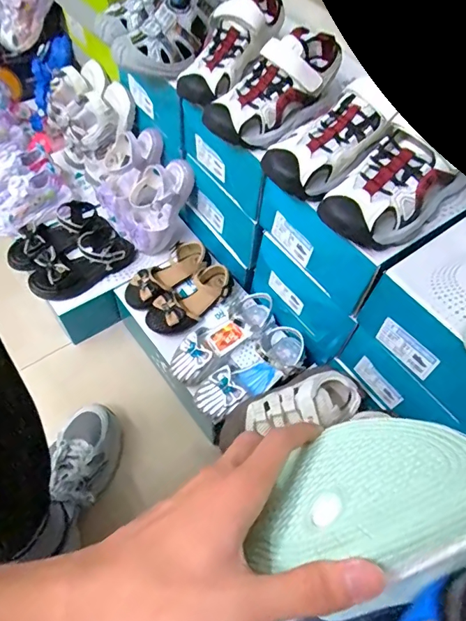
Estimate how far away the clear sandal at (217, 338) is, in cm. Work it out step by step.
Edge pixels: (172, 375), (270, 297)
Actual size ≈ 21.2 cm
Size in pixels = √((270 - 172)² + (375 - 297)²) = 125 px
Focal length ≈ 430 px
Depth = focal length · actual size / size in pixels = 430 · 21.2 / 125 = 72.9 cm
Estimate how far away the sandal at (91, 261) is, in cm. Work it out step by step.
Edge pixels: (29, 288), (130, 243)
Actual size ≈ 21.4 cm
Size in pixels = √((130 - 29)² + (288 - 243)²) = 111 px
Depth = focal length · actual size / size in pixels = 430 · 21.4 / 111 = 82.9 cm
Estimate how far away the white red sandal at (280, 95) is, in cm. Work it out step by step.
Edge pixels: (332, 34), (228, 142)
Actual size ≈ 20.8 cm
Size in pixels = √((332 - 228)² + (142 - 34)²) = 150 px
Depth = focal length · actual size / size in pixels = 430 · 20.8 / 150 = 59.6 cm
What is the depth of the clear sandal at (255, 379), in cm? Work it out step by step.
Edge pixels: (196, 405), (302, 337)
Actual size ≈ 20.7 cm
Size in pixels = √((302 - 196)² + (405 - 337)²) = 126 px
Depth = focal length · actual size / size in pixels = 430 · 20.7 / 126 = 70.6 cm
